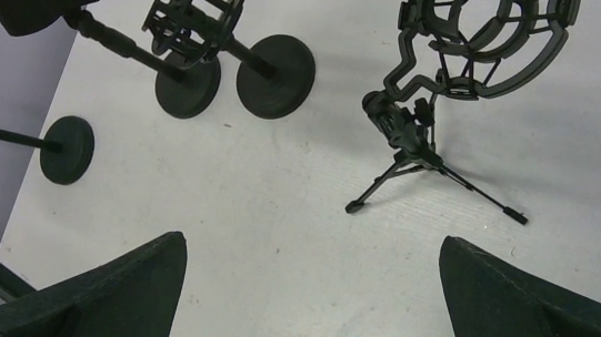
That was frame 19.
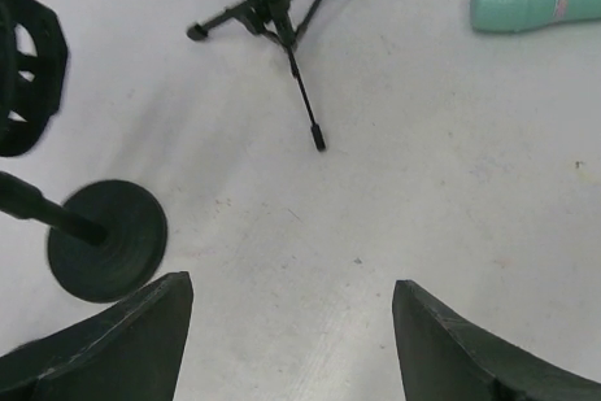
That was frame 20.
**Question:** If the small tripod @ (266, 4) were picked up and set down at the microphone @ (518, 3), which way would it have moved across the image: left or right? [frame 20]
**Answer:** Right.

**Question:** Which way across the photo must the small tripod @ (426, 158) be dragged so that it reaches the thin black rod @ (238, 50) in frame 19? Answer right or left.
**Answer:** Left.

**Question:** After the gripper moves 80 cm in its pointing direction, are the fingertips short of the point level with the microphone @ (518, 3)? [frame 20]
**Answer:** No.

